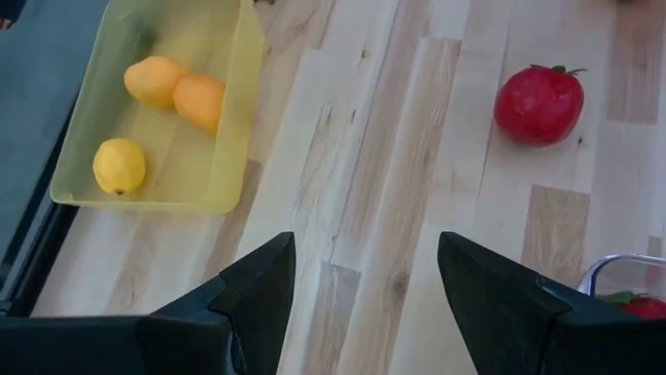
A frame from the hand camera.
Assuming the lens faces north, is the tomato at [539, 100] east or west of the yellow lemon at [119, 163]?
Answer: East
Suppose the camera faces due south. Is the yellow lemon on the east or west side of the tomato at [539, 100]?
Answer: East
